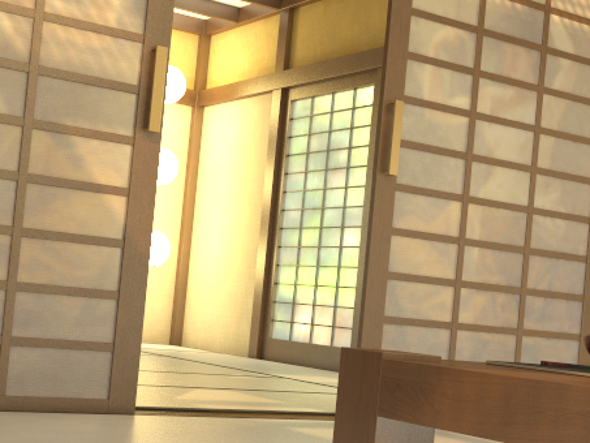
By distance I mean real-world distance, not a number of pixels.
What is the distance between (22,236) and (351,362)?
211 centimetres

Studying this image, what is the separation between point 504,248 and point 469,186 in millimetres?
328

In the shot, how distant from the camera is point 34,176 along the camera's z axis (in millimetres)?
3916

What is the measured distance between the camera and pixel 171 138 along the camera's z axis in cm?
1080

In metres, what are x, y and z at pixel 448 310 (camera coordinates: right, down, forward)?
(0.65, 0.38, 4.82)

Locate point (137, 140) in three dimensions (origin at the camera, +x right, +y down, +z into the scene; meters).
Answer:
(-0.55, -0.28, 4.10)

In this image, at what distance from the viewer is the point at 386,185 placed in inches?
183

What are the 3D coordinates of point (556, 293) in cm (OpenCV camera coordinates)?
(118, 33, 514)

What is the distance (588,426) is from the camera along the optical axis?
1538mm

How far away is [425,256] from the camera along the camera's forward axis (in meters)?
4.76

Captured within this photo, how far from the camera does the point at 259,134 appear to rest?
9.91m

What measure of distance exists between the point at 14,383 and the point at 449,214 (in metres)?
1.93

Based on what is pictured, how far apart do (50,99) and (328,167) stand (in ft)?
16.8

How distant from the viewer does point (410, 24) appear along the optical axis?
4741 mm

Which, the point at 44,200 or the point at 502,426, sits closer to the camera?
the point at 502,426

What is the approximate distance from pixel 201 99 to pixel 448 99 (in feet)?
20.3

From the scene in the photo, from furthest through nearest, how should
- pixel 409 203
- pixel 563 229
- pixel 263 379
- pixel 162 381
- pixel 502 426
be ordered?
pixel 263 379, pixel 162 381, pixel 563 229, pixel 409 203, pixel 502 426

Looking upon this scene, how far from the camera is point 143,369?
21.8 ft

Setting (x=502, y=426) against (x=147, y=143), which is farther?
(x=147, y=143)

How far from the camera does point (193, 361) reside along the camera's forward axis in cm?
801

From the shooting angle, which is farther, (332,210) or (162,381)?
(332,210)

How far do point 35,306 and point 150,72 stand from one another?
2.98ft

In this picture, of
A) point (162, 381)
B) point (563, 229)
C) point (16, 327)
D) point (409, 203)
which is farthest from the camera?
point (162, 381)
